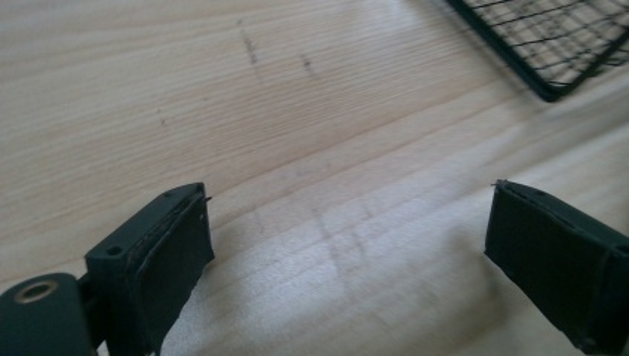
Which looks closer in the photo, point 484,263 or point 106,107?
point 484,263

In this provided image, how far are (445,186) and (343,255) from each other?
0.149 ft

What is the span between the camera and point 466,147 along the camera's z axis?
0.403ft

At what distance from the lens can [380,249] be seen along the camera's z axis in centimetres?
10.7

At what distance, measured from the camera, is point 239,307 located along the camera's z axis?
100 millimetres

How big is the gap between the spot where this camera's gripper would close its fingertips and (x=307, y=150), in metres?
0.024

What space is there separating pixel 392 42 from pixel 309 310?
119 millimetres

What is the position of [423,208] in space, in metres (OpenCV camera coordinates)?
(0.038, 0.011, 0.113)

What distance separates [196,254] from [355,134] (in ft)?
0.241

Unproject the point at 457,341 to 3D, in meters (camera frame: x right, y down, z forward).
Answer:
(0.042, 0.049, 0.095)

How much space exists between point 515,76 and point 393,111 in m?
0.057

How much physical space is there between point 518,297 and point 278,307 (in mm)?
75

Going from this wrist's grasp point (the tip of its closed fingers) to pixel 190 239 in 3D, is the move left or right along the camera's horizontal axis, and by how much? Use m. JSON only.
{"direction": "left", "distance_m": 0.040}

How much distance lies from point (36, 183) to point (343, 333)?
12.4 cm

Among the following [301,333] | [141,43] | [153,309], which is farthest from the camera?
[141,43]

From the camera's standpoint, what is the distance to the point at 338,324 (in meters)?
0.098

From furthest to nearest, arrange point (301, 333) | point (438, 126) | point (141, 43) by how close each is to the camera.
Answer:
1. point (141, 43)
2. point (438, 126)
3. point (301, 333)

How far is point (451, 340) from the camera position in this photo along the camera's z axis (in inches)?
3.75

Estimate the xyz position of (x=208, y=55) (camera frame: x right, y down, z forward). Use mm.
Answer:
(-48, -56, 145)

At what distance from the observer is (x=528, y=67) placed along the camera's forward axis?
127mm

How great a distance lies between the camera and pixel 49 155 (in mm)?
125

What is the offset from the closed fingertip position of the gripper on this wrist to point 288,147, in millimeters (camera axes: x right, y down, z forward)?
(-20, -19, 11)

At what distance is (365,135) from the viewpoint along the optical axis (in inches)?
4.95

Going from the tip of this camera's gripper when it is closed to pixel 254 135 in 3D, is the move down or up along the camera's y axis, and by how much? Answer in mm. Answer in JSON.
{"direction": "up", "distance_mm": 24}

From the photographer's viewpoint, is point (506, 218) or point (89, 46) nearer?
point (506, 218)

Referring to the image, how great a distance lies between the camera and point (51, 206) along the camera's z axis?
0.116m

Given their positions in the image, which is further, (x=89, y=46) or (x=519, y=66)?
(x=89, y=46)
